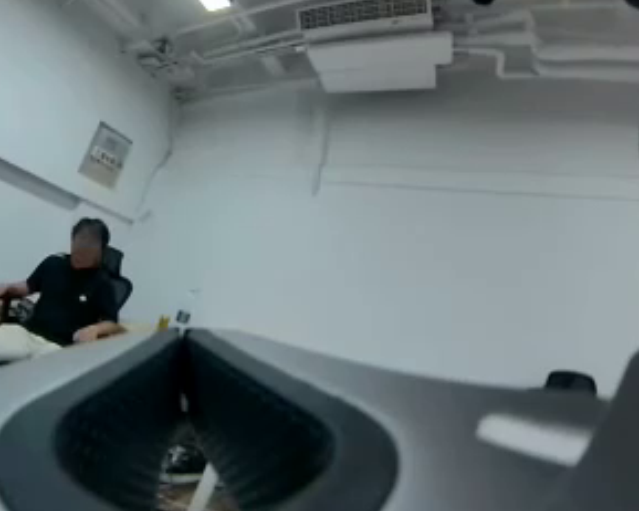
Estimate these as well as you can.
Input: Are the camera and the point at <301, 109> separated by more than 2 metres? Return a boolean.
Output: true
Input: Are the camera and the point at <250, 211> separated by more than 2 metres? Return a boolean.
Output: true
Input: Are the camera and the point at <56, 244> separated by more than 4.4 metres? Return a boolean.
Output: false
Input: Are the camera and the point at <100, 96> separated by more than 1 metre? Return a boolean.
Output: true
